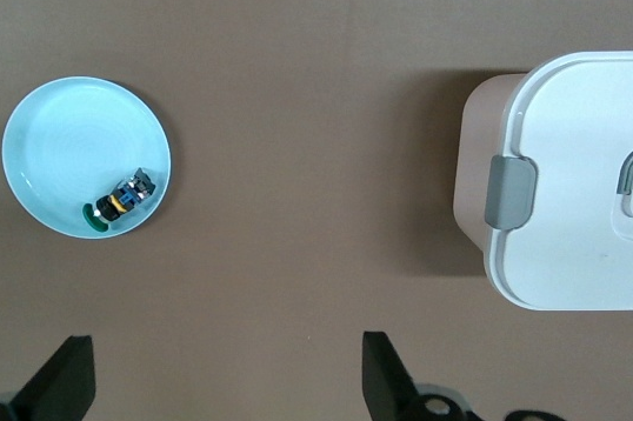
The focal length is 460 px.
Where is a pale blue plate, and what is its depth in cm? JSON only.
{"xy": [80, 135], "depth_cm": 51.6}
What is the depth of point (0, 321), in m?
0.567
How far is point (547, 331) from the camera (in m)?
0.601
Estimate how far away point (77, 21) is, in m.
0.490
